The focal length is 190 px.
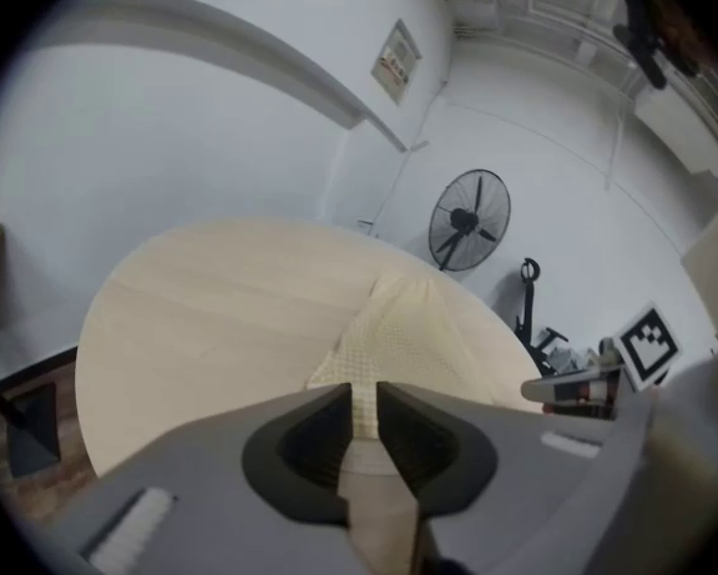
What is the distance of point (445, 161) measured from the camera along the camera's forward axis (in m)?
1.38

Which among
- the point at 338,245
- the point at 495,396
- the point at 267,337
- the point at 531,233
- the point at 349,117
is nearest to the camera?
the point at 267,337

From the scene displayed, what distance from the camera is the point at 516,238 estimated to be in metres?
1.25

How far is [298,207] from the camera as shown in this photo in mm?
1140

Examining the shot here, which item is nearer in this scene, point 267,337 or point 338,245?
point 267,337

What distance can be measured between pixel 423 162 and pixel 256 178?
140.8 cm

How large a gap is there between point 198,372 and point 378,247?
0.67 metres

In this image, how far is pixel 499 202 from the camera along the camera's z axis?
1080 millimetres

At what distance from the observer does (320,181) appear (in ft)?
3.80

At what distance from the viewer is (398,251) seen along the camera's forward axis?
78.5 cm

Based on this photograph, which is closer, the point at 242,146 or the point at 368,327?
the point at 368,327

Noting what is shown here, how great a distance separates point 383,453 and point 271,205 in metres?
1.17

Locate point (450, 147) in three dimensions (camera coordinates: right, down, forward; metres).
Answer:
(0.789, -1.234, 1.326)

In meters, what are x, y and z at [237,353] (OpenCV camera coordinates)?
(-0.125, 0.067, 0.168)

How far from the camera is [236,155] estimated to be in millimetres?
672

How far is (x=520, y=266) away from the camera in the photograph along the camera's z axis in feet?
4.18

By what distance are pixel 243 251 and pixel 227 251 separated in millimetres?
32

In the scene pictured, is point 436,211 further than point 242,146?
Yes

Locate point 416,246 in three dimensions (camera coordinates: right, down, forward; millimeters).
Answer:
(543, -391, 1700)

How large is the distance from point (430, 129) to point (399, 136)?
41.5 centimetres

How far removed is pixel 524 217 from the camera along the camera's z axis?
3.854 ft

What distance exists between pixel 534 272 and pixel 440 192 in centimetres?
100.2

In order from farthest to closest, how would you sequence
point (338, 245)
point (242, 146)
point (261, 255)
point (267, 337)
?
point (242, 146)
point (338, 245)
point (261, 255)
point (267, 337)
